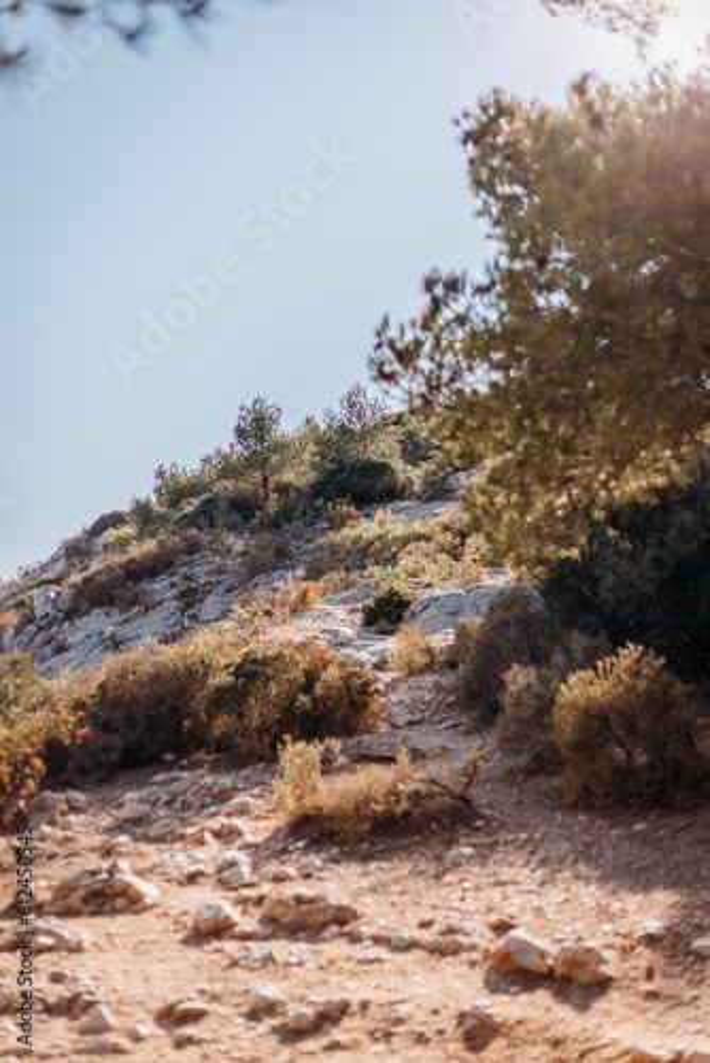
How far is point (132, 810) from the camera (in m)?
8.344
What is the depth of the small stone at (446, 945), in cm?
504.3
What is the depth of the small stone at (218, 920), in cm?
557.2
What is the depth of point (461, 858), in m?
6.516
